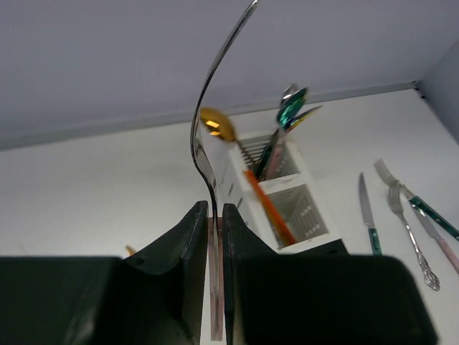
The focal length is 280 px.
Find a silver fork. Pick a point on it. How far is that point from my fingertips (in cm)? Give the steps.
Where the fingertips would meet: pixel (215, 209), depth ≈ 14.9 cm
Silver fork: pixel (431, 279), depth ≈ 48.2 cm
Forward = object depth - fingertip depth = 48.2 - 14.9 = 33.3 cm
Right of the fingertips ≈ 36.3 cm
Down from the fingertips ≈ 16.2 cm
Total distance = √(forward² + right² + down²) = √(33.3² + 36.3² + 16.2²) = 51.9 cm
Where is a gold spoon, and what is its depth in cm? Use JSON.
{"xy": [219, 125], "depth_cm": 38.3}
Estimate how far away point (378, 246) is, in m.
0.494
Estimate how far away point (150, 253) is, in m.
0.082
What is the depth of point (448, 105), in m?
0.693
